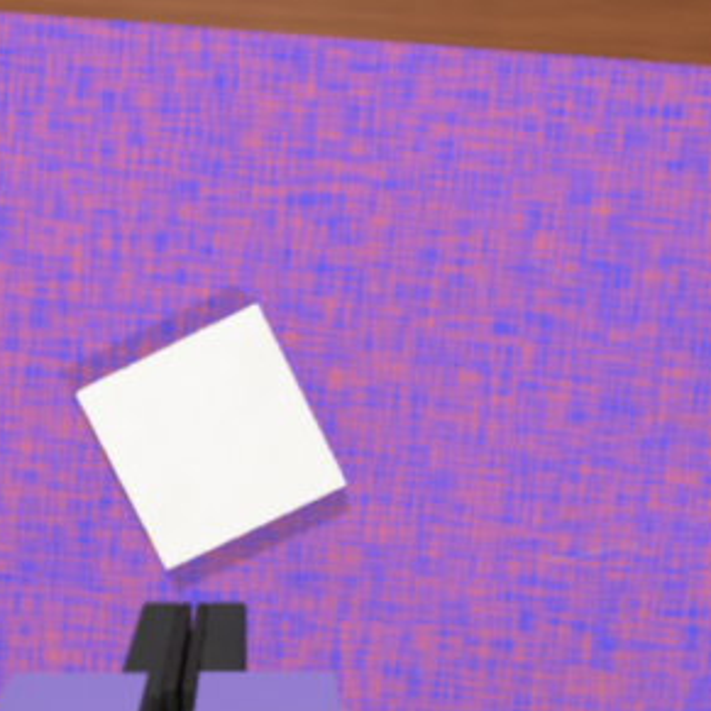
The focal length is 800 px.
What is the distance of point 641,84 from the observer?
0.757 feet

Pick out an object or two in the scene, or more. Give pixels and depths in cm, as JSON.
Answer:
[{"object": "tile", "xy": [211, 436], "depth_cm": 22.1}]

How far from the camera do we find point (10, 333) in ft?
0.723

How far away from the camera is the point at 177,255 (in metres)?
0.223

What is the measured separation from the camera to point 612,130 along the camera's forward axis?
0.759 feet

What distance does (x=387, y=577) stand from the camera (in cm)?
24.0

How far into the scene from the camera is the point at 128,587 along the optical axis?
9.16 inches
